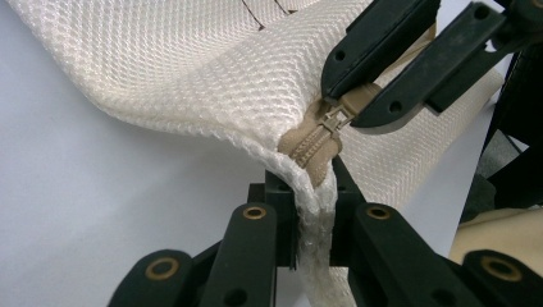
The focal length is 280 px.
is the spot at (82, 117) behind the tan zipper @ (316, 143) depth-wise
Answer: Yes.
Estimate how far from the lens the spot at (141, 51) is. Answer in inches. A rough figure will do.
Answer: 5 inches.
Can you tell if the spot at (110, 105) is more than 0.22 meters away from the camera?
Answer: No.
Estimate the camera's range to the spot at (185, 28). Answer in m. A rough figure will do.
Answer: 0.16 meters.
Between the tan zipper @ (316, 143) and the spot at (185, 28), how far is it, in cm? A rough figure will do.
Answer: 12 centimeters.
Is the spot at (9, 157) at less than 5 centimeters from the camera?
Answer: No.
